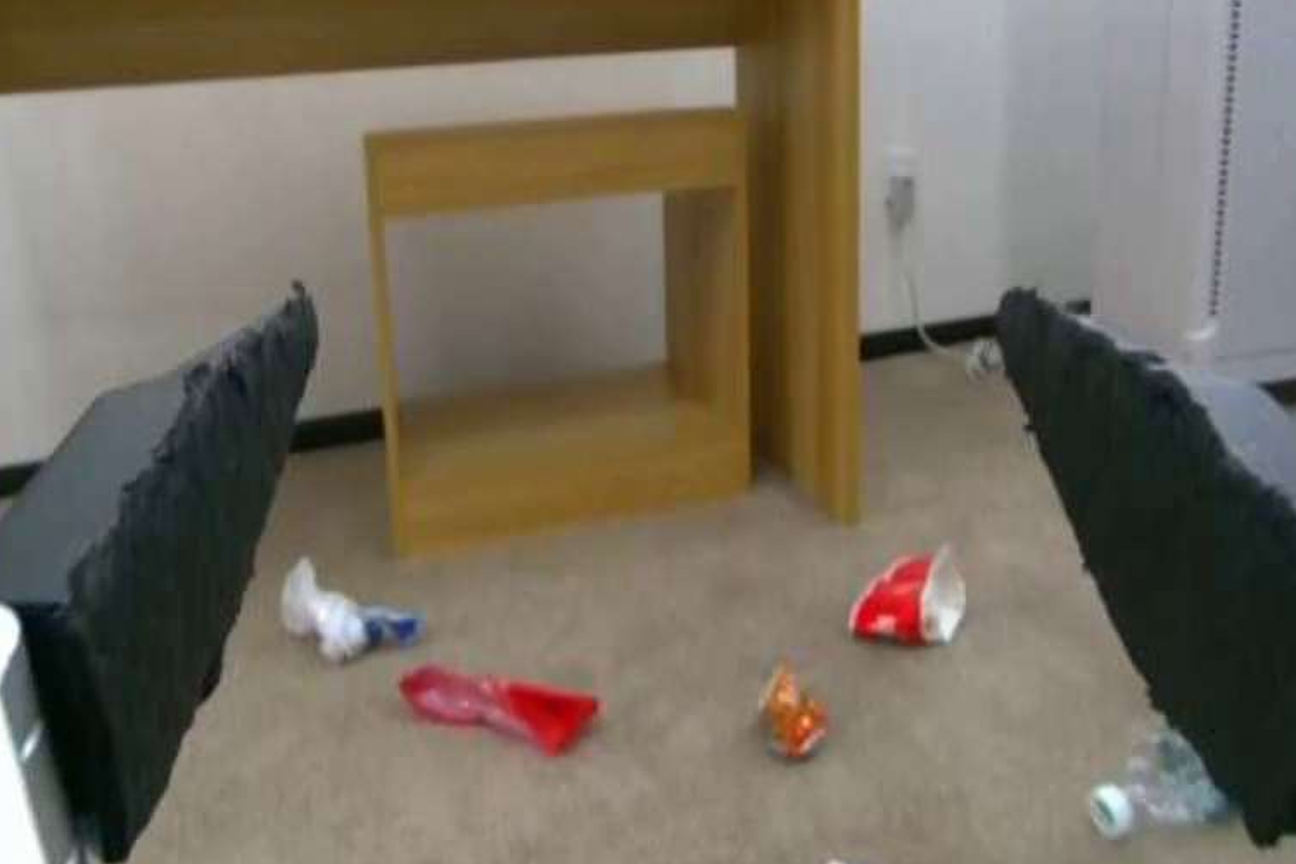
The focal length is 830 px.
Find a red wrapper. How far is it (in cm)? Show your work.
Location: (913, 602)
Opposite edges: (861, 595), (965, 595)
Apparent span = 965 - 861 = 104 px
Physical span ≈ 12.3 cm
Distance from the camera = focal length * physical span / apparent span = 830 * 12.3 / 104 = 98.2 cm
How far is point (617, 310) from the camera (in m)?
1.799
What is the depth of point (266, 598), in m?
1.189
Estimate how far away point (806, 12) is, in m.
1.248
